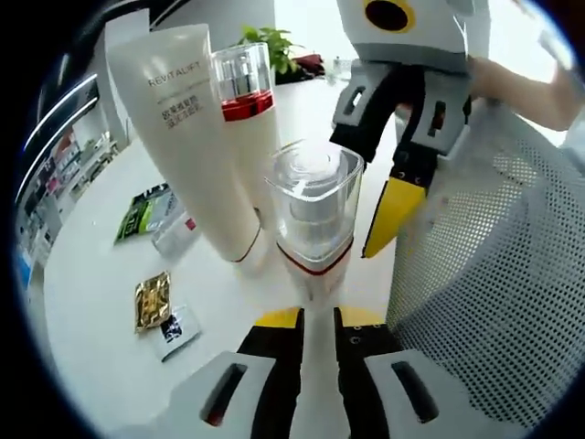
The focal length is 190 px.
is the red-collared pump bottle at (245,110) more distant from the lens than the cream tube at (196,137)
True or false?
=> true
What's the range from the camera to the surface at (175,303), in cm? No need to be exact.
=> roughly 14 centimetres
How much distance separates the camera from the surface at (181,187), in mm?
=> roughly 78 millimetres
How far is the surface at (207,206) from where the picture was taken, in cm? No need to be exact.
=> roughly 9 centimetres
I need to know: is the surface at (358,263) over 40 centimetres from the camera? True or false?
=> false
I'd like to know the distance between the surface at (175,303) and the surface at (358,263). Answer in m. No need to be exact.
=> roughly 0.18 metres
